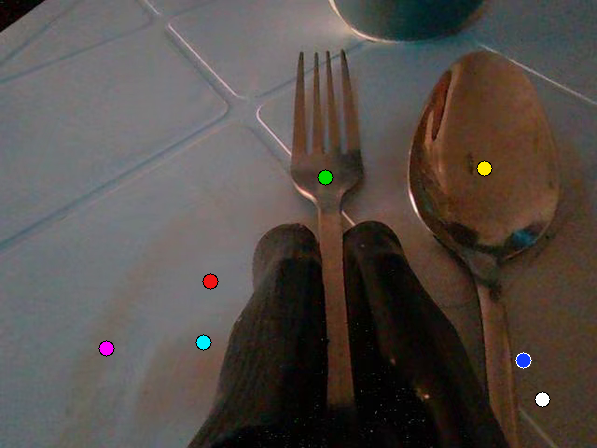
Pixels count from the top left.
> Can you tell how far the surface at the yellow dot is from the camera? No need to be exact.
11 centimetres
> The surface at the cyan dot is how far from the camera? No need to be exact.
10 centimetres
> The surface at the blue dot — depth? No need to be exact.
9 centimetres
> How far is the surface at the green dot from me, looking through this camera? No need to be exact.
12 centimetres
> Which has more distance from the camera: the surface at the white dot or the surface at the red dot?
the surface at the red dot
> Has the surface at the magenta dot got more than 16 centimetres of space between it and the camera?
no
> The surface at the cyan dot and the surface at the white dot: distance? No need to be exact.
8 centimetres
